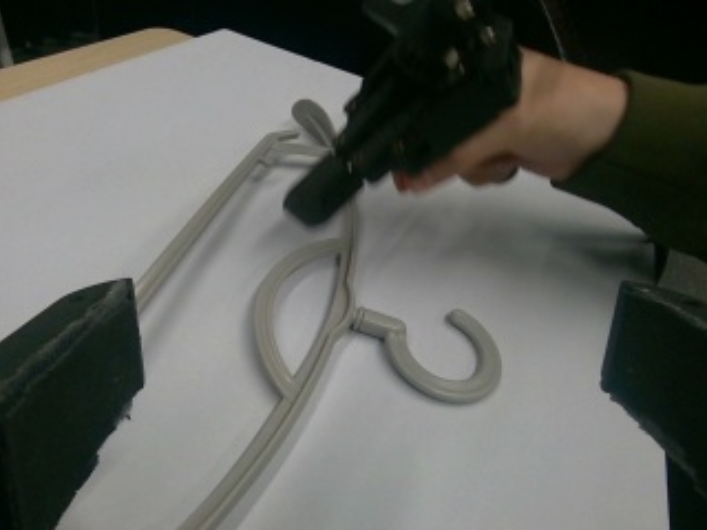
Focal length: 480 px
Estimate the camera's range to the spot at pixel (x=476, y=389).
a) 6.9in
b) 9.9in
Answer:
b)
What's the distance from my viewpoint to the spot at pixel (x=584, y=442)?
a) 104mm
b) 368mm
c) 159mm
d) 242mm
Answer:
d)
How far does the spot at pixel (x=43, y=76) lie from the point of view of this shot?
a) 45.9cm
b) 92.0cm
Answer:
a)
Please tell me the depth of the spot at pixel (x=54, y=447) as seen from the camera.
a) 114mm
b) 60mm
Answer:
b)
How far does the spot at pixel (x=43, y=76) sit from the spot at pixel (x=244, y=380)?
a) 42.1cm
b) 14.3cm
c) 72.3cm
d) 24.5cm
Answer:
a)
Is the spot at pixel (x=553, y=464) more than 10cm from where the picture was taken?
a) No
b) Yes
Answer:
b)
